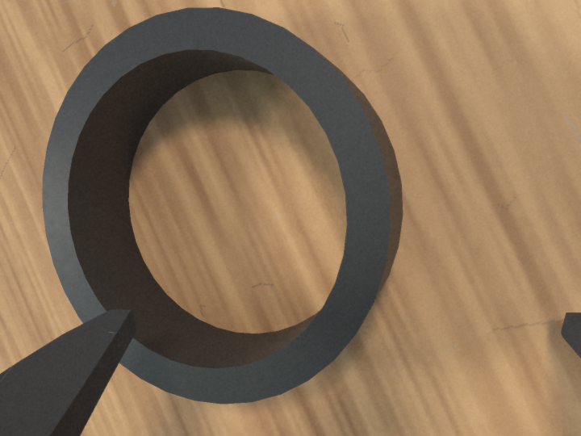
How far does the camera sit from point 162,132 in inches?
5.28

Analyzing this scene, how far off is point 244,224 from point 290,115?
0.110 ft

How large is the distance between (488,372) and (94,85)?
0.398ft

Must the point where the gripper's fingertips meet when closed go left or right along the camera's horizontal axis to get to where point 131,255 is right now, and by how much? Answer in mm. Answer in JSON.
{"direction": "left", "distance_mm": 62}

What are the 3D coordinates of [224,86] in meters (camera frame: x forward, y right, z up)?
(0.125, -0.019, 0.037)

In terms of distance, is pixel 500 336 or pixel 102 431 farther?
pixel 102 431

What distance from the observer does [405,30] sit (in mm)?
108

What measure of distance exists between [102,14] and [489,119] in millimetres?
116

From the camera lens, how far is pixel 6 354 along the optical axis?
16.9 centimetres

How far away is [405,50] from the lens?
4.25 inches

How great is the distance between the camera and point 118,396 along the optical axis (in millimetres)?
152

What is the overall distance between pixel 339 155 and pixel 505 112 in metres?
0.04

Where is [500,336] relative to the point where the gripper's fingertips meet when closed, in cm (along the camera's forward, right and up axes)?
(1.1, 3.9, -0.6)

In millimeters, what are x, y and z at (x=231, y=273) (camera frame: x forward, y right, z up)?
(132, -18, -16)

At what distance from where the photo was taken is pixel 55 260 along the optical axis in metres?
0.12

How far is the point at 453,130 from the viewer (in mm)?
106

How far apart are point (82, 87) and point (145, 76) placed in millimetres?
16

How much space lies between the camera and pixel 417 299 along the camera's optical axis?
11.4 cm

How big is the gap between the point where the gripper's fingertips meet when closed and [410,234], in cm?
3.0

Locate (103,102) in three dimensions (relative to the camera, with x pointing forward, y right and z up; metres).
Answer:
(0.113, -0.048, 0.029)

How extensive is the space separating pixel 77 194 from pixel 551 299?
123 mm

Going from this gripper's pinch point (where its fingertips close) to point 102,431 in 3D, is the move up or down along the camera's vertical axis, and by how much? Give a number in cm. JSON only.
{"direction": "down", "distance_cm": 5.3}

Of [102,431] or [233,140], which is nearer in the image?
[233,140]

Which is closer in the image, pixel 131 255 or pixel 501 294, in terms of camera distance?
pixel 501 294

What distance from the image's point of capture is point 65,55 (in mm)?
143
